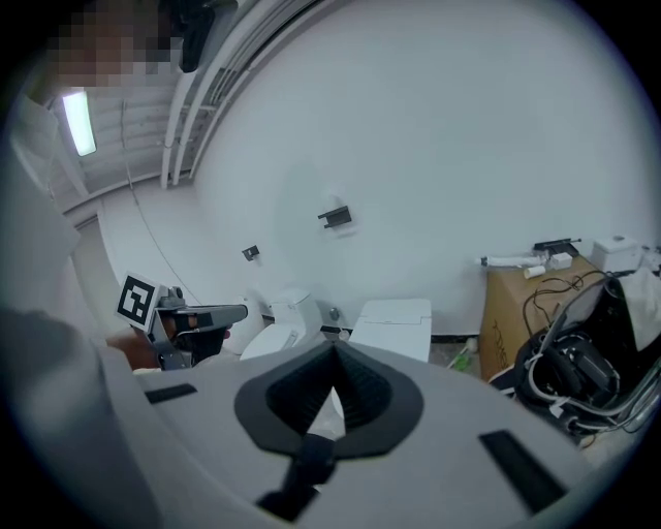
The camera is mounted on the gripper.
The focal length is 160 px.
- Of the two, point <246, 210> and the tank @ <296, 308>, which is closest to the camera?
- the tank @ <296, 308>
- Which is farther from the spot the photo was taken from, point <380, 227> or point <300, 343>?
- point <300, 343>
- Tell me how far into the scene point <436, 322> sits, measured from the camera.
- 937 mm
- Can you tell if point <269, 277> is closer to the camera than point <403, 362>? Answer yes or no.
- no
